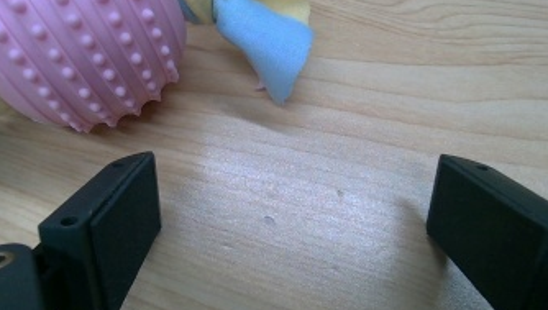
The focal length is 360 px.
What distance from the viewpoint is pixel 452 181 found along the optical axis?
80mm

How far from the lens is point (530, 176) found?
0.11 metres

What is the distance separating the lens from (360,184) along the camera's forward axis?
107 mm

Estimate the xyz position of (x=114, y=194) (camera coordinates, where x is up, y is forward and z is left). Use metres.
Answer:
(-0.007, 0.066, 0.030)

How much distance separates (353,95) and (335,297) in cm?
6.6

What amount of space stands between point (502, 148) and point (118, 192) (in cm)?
11.3

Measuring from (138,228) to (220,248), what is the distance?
1.09 inches

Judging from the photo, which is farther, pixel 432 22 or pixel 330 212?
pixel 432 22

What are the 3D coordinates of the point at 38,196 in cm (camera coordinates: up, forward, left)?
(-1.2, 10.3, 7.0)

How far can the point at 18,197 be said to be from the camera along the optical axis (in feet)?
0.34

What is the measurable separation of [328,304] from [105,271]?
0.182 feet

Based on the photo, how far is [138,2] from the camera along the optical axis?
0.266ft

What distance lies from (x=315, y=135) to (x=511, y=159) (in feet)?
0.20

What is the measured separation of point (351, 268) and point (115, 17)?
0.276 feet

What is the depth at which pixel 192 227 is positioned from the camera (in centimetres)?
10.0

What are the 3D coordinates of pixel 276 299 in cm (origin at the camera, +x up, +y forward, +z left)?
(-3.7, 9.1, -0.1)

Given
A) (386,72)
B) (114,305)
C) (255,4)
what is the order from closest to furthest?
(114,305) < (255,4) < (386,72)

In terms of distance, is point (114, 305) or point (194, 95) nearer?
point (114, 305)

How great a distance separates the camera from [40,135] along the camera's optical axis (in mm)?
113

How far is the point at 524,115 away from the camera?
12.0 cm

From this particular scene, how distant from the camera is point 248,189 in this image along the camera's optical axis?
0.10 m

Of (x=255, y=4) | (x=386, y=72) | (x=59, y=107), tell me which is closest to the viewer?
(x=59, y=107)

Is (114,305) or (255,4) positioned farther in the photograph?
(255,4)
